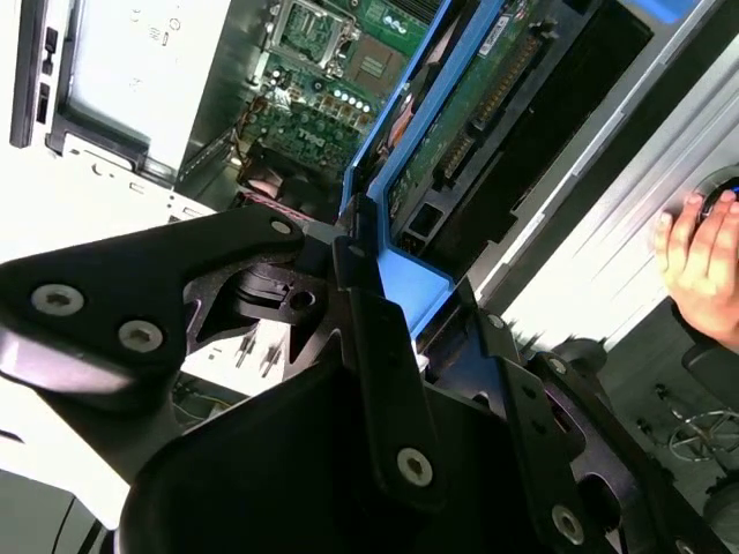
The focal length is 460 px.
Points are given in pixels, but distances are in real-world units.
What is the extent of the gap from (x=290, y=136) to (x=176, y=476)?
41.5cm

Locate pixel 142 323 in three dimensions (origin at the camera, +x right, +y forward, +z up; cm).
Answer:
(-3.4, 6.9, -0.7)

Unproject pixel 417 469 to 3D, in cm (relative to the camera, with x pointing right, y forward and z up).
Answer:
(0.7, 6.7, -2.9)

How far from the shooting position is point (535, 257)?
0.324 meters

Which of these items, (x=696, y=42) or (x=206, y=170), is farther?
(x=206, y=170)

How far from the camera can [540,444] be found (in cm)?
8.4

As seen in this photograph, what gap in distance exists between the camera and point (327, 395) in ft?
0.260

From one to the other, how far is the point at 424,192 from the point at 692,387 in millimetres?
2025

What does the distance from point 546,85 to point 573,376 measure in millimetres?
75

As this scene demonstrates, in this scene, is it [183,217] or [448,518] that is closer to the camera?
[448,518]

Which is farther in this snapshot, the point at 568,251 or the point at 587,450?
the point at 568,251

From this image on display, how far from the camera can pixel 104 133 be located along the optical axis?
11.67 inches

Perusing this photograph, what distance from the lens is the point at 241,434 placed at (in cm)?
6.6

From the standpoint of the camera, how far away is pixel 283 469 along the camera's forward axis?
0.211 feet

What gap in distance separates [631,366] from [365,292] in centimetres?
187.7

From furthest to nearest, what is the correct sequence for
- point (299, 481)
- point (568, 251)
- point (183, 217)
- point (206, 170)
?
point (568, 251) → point (206, 170) → point (183, 217) → point (299, 481)

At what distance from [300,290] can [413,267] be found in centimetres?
3.5

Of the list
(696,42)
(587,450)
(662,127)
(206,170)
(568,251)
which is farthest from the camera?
(568,251)

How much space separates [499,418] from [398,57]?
1.235 ft

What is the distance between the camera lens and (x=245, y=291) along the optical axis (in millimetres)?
105

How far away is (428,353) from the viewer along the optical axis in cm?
13.3

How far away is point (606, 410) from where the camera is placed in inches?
4.45

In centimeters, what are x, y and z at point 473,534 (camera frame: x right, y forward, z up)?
(1.6, 6.8, -3.9)
